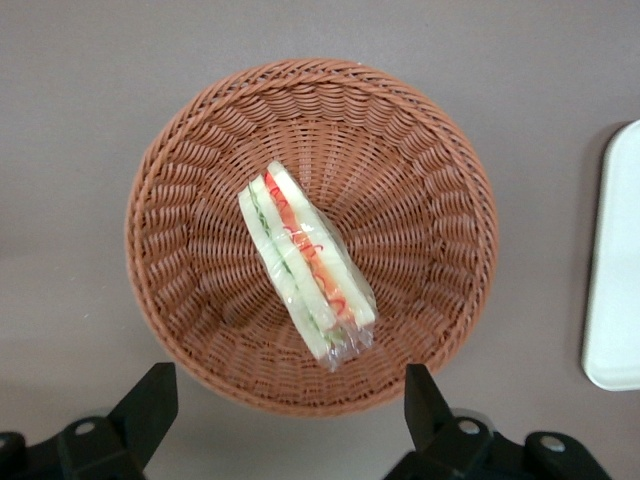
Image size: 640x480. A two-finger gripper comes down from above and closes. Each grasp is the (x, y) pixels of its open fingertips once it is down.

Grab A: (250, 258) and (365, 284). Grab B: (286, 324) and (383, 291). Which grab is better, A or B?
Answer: B

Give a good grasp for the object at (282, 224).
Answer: [[265, 308], [353, 233]]

